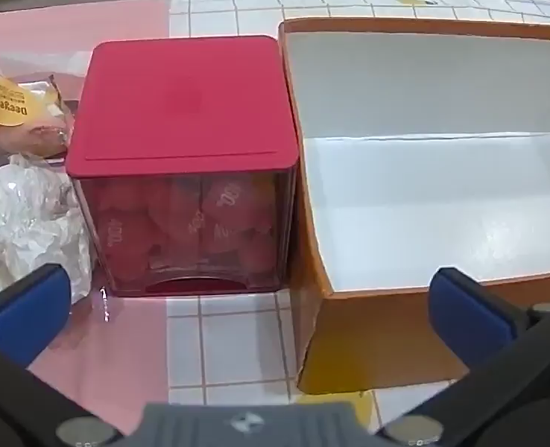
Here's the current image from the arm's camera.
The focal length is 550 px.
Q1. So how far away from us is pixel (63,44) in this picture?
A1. 51.8 cm

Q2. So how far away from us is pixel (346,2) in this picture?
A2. 57.7 cm

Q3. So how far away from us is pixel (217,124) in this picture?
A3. 28.9 cm

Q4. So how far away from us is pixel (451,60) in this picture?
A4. 38.9 cm

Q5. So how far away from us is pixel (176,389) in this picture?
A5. 31.8 cm

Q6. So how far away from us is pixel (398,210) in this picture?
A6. 40.6 cm

